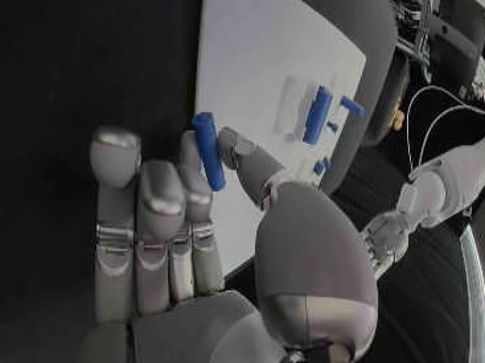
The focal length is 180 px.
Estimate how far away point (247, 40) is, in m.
0.128
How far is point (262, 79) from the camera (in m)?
0.160
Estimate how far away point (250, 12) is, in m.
0.115
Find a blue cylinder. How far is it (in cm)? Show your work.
Position in the image: (317, 115)
Edge pixels: (308, 143), (327, 88)
Apparent size = √((327 - 308)² + (143 - 88)²) = 58 px
Actual size ≈ 6.3 cm
Distance = focal length × actual size / apparent size = 180 × 6.3 / 58 = 19.6 cm
